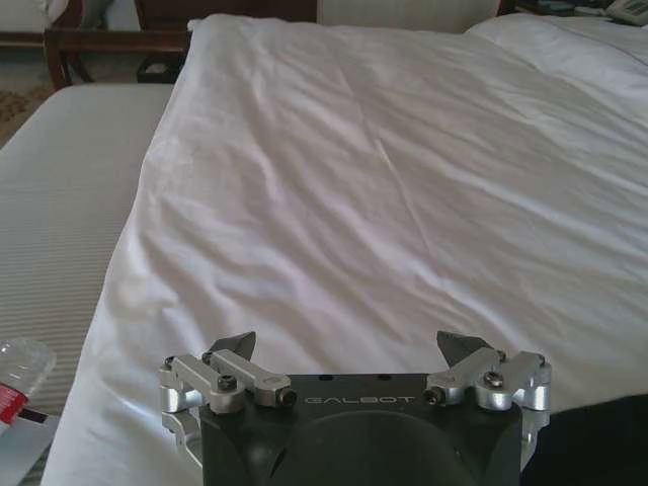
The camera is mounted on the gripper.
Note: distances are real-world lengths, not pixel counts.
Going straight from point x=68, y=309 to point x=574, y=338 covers 0.703 meters.
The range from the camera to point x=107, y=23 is 2.826 meters.
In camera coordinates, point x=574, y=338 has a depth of 0.436 meters.
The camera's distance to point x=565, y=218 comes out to 0.605 meters.
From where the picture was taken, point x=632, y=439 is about 0.339 meters away.
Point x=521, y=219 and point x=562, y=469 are 0.373 meters apart.
